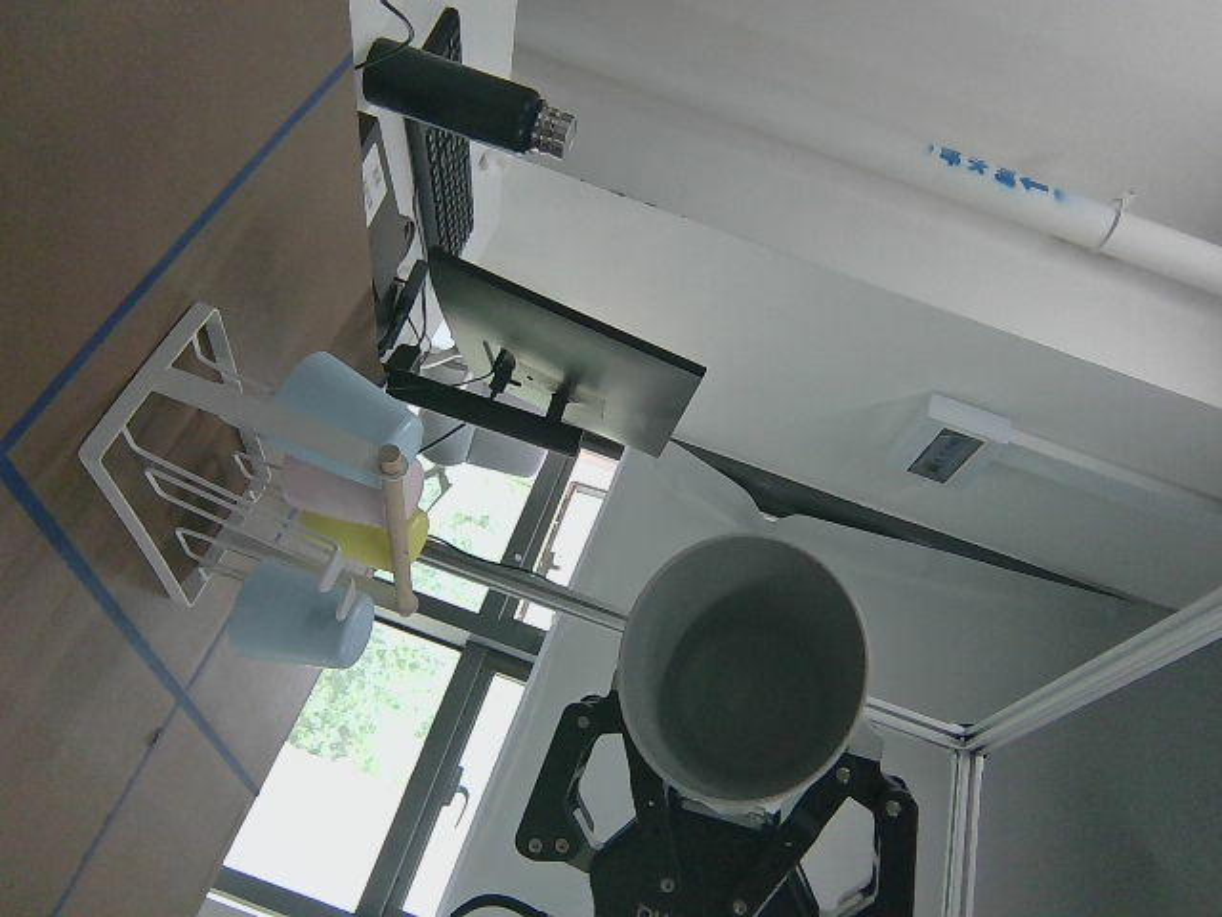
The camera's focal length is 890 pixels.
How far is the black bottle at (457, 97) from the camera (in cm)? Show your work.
Physical size: about 22.7 cm
Edges: (366, 66), (571, 137)
Size in the image = sqrt((571 - 366)^2 + (137 - 66)^2) = 217 px
Depth = focal length * physical size / size in the image = 890 * 22.7 / 217 = 93.1 cm
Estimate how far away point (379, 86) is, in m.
0.940
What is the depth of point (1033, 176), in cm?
253.5
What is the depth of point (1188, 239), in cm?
229.4
